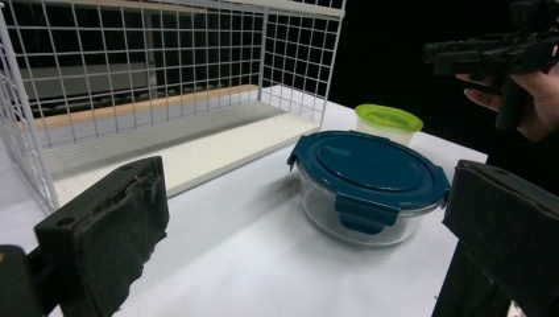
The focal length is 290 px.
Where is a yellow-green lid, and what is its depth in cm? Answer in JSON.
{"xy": [388, 122], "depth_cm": 43.2}
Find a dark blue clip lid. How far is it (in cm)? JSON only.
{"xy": [368, 184], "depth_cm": 24.3}
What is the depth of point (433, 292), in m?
0.238
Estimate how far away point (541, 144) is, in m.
0.354
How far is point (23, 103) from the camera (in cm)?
18.2
